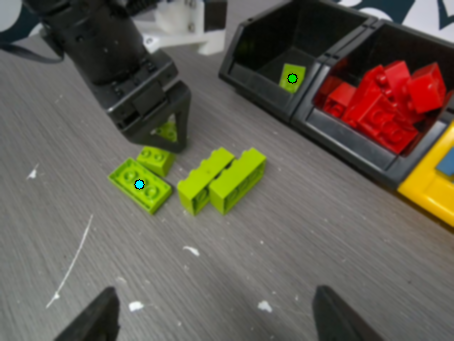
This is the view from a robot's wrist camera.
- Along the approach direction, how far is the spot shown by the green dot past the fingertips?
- Approx. 11.8 inches
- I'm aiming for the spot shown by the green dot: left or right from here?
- Right
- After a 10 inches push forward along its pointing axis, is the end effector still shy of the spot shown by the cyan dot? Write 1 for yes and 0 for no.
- 0
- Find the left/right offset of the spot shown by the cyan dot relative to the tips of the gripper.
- Left: 3.2 inches
